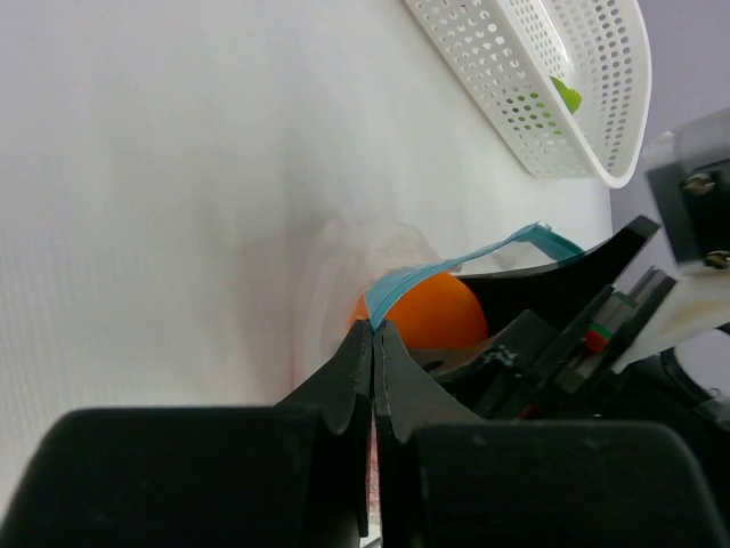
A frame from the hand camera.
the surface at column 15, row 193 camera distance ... 8 in
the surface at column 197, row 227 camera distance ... 10 in
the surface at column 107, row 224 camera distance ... 9 in
